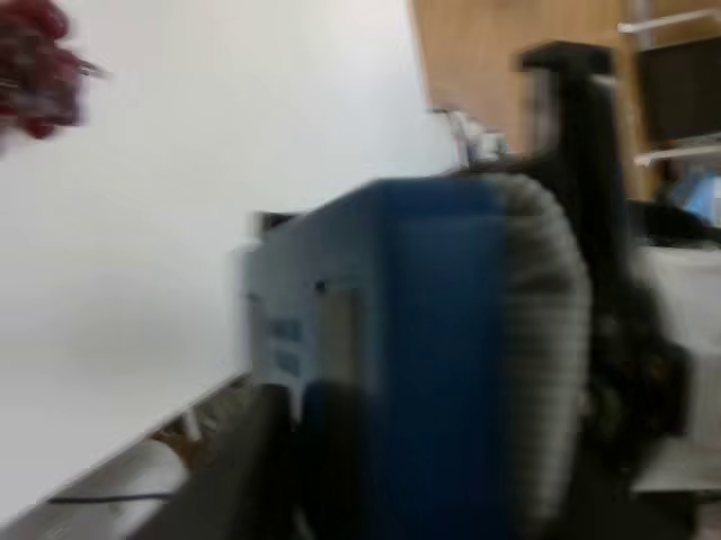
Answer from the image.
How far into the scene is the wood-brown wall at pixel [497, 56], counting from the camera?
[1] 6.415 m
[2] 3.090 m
[2] 3.090 m
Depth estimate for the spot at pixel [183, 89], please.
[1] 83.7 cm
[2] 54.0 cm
[2] 54.0 cm
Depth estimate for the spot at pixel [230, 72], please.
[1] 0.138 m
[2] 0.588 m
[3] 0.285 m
[2] 0.588 m
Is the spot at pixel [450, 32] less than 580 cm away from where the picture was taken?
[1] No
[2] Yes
[2] Yes
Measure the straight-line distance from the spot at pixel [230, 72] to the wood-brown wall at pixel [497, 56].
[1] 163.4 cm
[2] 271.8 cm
[2] 271.8 cm
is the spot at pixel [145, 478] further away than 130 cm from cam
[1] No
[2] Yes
[1] No
